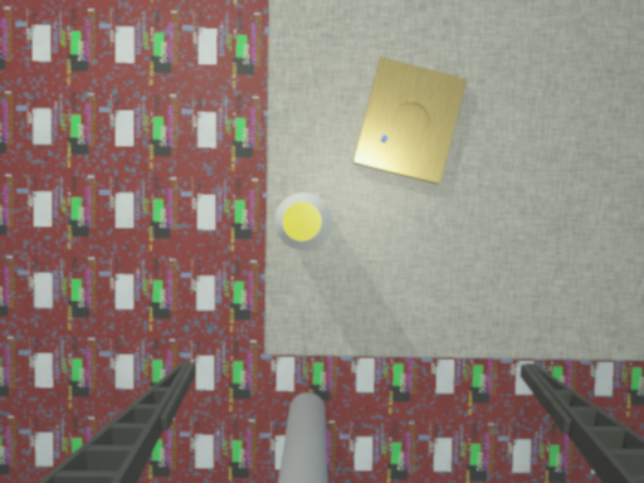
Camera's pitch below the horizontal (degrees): 88 deg
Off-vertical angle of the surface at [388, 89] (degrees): 90 deg
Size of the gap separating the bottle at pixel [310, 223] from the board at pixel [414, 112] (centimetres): 5.6 cm
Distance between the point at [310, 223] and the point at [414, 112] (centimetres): 20.8 cm
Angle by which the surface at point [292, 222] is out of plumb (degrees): 90 deg
